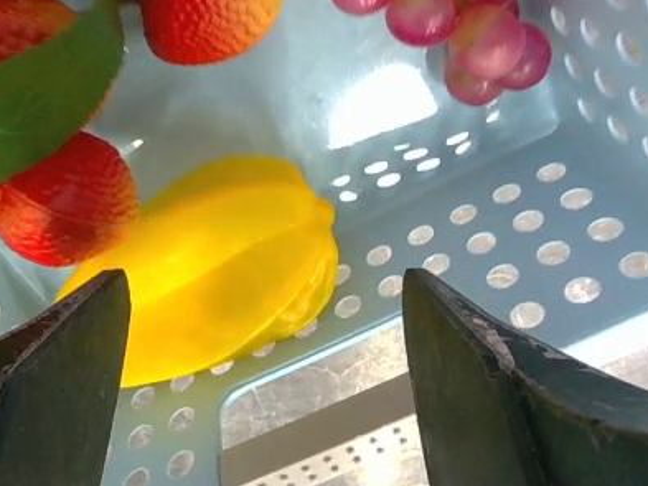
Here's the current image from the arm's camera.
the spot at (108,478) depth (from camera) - 7.5 inches
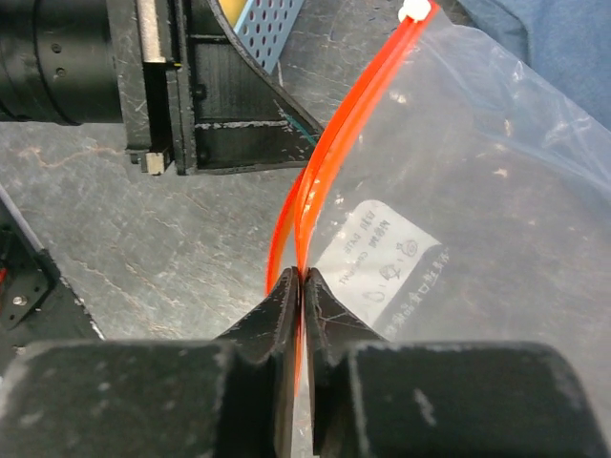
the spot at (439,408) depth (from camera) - 1.2 inches
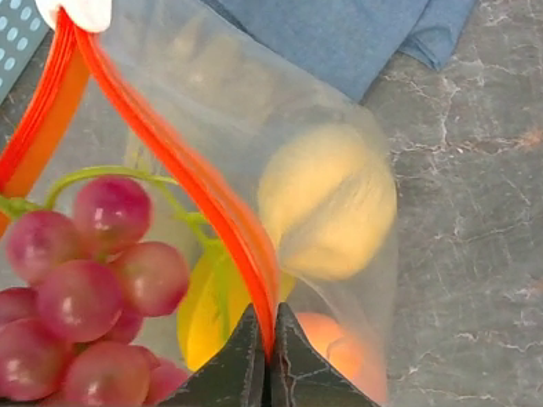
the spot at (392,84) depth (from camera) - 14.5 inches
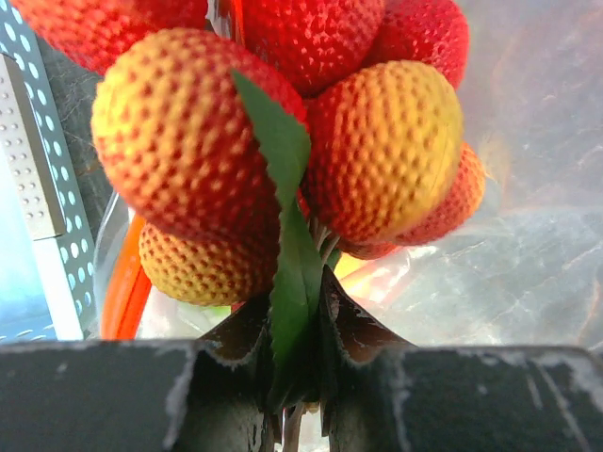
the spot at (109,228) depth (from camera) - 9.5 inches
